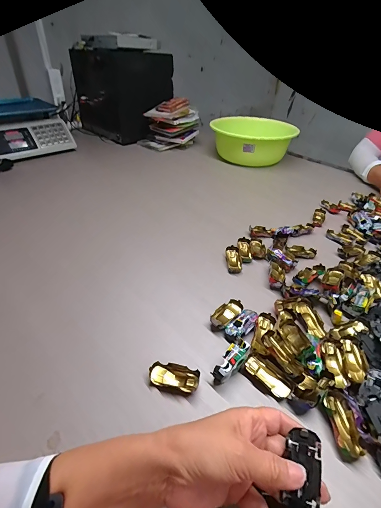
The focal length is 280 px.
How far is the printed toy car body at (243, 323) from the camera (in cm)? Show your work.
Edge pixels: (230, 337), (256, 312)
Real size ≈ 5.5 cm
Size in pixels = √((256 − 230)² + (337 − 312)²) = 36 px
Depth = focal length × real size ÷ size in pixels = 280 × 5.5 ÷ 36 = 42.8 cm
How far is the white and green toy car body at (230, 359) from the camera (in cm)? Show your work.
Edge pixels: (245, 341), (215, 385)
Real size ≈ 7.0 cm
Size in pixels = √((245 − 215)² + (385 − 341)²) = 53 px
Depth = focal length × real size ÷ size in pixels = 280 × 7.0 ÷ 53 = 37.0 cm
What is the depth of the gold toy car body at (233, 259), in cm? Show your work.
Edge pixels: (231, 245), (237, 274)
Real size ≈ 5.8 cm
Size in pixels = √((237 − 231)² + (274 − 245)²) = 30 px
Depth = focal length × real size ÷ size in pixels = 280 × 5.8 ÷ 30 = 54.1 cm
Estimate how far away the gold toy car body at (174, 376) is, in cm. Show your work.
Edge pixels: (148, 372), (198, 384)
Real size ≈ 6.6 cm
Size in pixels = √((198 − 148)² + (384 − 372)²) = 51 px
Depth = focal length × real size ÷ size in pixels = 280 × 6.6 ÷ 51 = 36.2 cm
